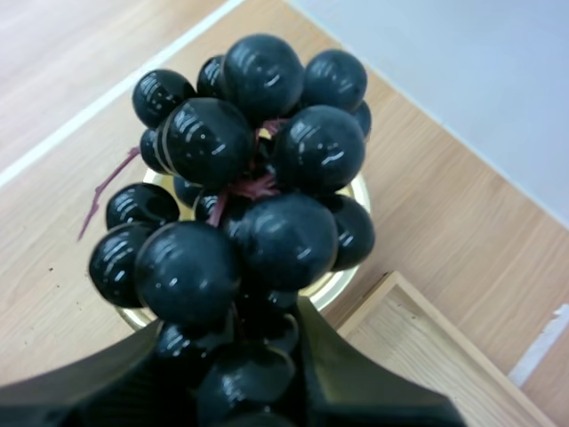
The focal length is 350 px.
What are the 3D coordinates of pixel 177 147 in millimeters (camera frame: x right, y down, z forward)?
(-27, -17, 84)

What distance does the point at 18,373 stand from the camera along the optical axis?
0.278 meters

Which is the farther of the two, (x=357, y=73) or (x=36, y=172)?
(x=36, y=172)

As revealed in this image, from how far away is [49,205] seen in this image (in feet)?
1.045

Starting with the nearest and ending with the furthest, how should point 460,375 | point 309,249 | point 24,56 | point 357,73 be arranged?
point 309,249, point 357,73, point 460,375, point 24,56

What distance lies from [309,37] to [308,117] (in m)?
0.333

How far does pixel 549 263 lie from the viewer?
0.996ft

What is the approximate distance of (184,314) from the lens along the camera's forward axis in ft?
0.241

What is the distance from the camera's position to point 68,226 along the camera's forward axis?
0.313 metres

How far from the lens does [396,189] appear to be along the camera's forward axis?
12.77 inches

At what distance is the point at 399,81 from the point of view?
0.346 meters

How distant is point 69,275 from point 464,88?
1.243 ft

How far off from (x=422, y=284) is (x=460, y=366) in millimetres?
69

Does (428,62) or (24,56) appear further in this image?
(24,56)

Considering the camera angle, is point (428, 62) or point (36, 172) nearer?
point (428, 62)

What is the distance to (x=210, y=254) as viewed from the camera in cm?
7.5

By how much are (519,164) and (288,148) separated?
302mm

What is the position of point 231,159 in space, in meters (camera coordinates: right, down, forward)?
(-0.014, -0.014, 0.085)

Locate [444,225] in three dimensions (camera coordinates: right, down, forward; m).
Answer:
(0.145, 0.008, 0.314)

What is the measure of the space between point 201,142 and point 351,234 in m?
0.046

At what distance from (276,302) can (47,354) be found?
0.925 ft

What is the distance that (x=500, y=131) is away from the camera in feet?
0.966

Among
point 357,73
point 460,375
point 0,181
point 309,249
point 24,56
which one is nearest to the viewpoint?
point 309,249
